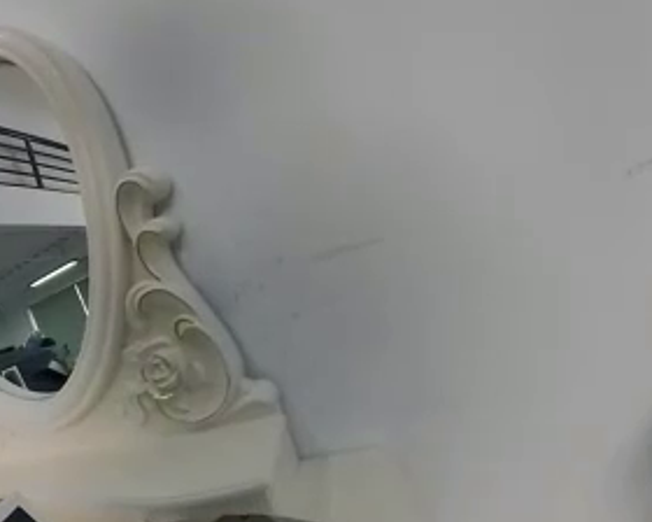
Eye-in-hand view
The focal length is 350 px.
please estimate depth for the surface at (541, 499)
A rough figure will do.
It's 17in away.

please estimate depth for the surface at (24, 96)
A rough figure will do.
It's 15in away.

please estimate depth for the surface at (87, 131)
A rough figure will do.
It's 14in away.

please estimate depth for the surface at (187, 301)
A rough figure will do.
It's 15in away.

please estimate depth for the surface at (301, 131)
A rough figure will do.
It's 16in away.

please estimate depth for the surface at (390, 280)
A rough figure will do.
It's 16in away.

